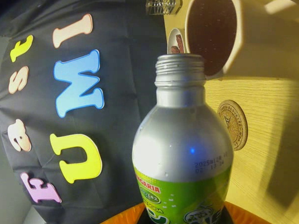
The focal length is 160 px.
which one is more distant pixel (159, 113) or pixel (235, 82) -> Pixel (235, 82)
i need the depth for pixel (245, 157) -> 26.4 centimeters
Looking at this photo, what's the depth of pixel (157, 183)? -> 8.0 centimeters
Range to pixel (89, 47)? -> 76.4 centimeters
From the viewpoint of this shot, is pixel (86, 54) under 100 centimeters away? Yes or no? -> Yes
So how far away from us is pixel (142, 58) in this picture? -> 76.5 centimeters
